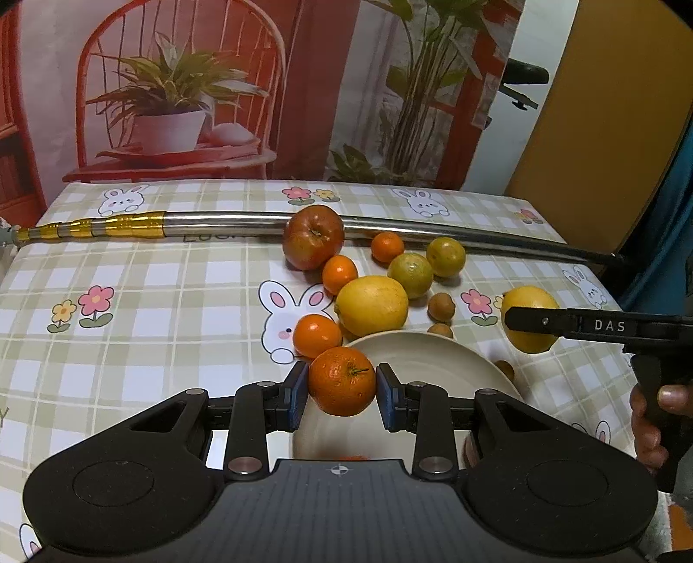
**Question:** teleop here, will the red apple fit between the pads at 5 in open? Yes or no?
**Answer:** Yes

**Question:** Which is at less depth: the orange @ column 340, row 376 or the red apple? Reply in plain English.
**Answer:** The orange is in front.

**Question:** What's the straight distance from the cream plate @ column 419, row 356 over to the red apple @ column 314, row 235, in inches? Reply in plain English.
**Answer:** Somewhere around 5.7 in.

